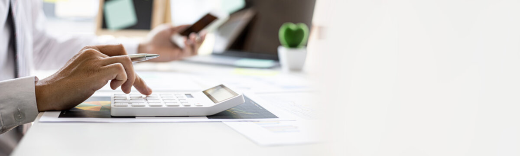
Input: Which of the two, the silver pen at pixel (142, 57) or point (242, 45), is further from the camera?
Output: point (242, 45)
Input: Give the 3D distance separating the dark smartphone at pixel (199, 25) and the white calculator at pixel (177, 103). Answer in millimeters.
Output: 531 millimetres
Input: More than 600 millimetres between the camera and the dark smartphone at pixel (199, 25)? True or false?
Output: true
Input: So how far away from us is the photo print on desk at pixel (104, 109) in this picture (millimeters)?
Output: 679 millimetres
